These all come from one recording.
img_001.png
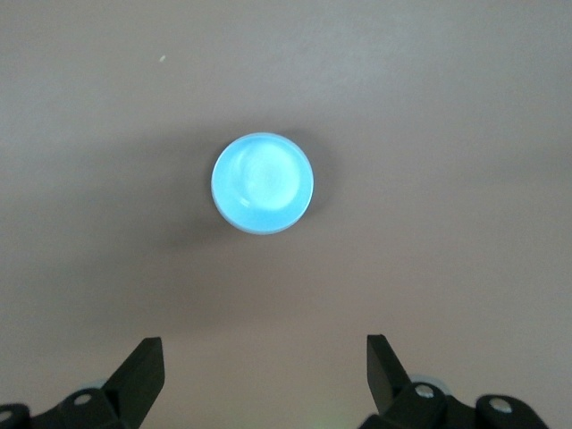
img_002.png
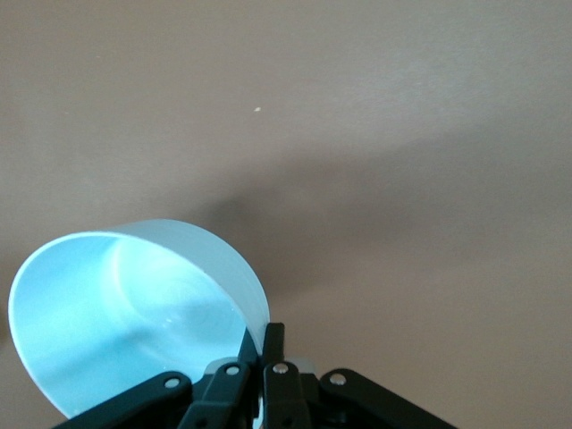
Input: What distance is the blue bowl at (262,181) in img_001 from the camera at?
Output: Depth: 45.1 cm.
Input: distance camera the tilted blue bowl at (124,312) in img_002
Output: Estimated at 18.9 cm.
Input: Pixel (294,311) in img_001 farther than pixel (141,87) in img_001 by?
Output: Around 10.6 cm, I think.
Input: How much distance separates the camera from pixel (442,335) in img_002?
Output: 34.7 cm from the camera.
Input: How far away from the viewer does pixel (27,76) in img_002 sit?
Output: About 36.1 cm.
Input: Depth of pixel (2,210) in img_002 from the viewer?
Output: Maybe 40.8 cm.
